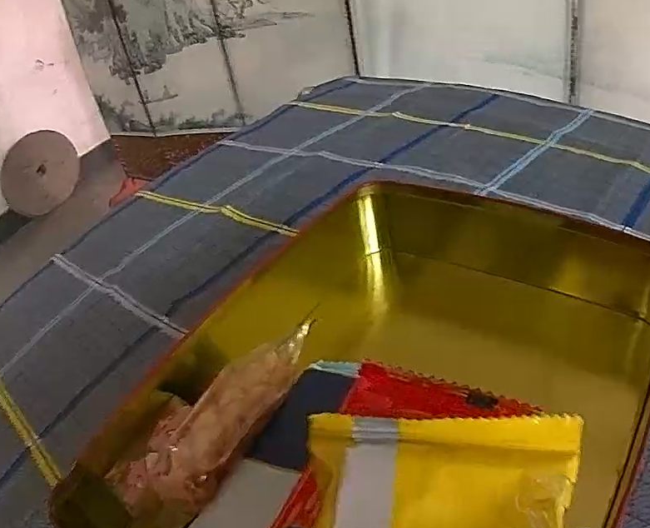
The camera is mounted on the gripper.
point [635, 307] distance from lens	22 cm.
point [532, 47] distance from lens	92 cm.
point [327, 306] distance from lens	28 cm.
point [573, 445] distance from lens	10 cm.
